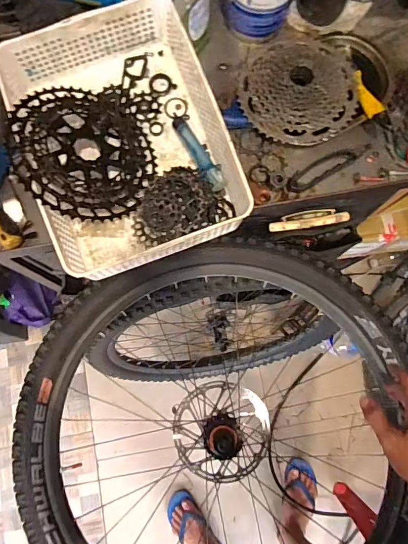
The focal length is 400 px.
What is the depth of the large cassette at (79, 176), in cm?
53.5
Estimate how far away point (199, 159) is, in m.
0.56
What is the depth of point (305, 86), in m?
0.57
